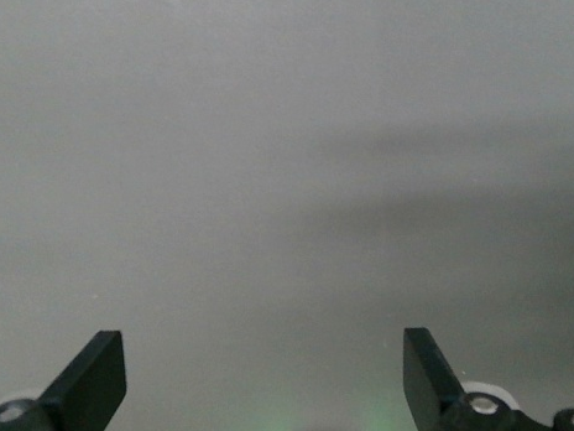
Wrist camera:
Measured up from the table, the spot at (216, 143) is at 0.0 cm.
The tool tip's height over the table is 40.8 cm.
